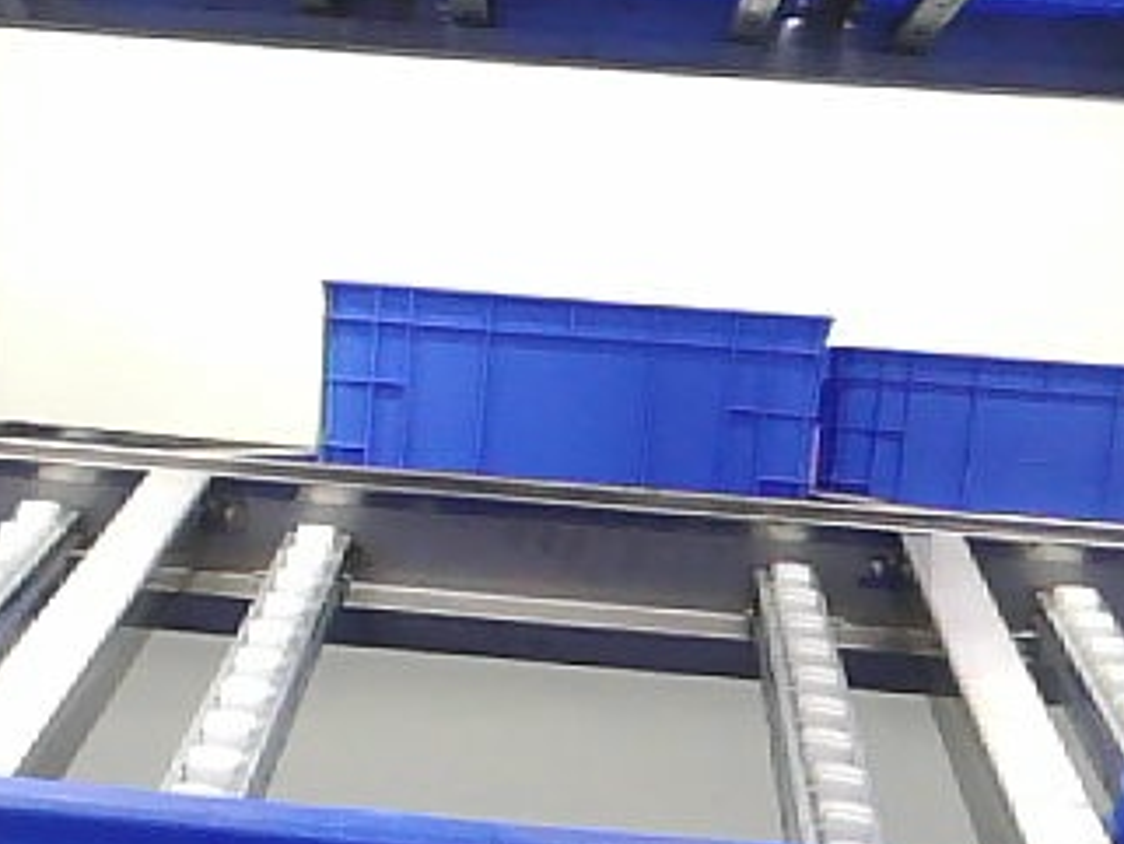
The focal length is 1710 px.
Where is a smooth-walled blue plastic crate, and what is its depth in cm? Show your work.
Position in the image: (453, 383)
Endpoints: (327, 371), (813, 408)
Apparent size = sqrt((813 - 327)^2 + (408 - 371)^2) = 487 px
Physical size ≈ 38.8 cm
Distance from the camera = focal length * physical size / apparent size = 1710 * 38.8 / 487 = 136.2 cm
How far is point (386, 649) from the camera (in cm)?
105.2
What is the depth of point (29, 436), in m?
1.13
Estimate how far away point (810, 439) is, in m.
1.36
